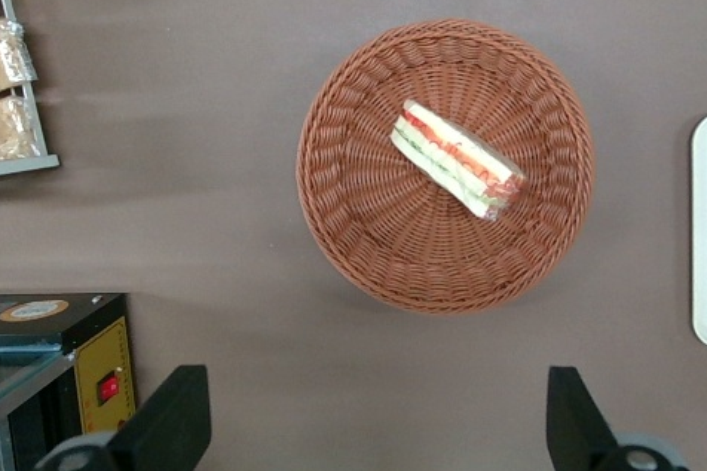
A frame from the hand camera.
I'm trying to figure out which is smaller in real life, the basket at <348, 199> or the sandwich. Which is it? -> sandwich
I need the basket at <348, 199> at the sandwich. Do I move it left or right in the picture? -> right
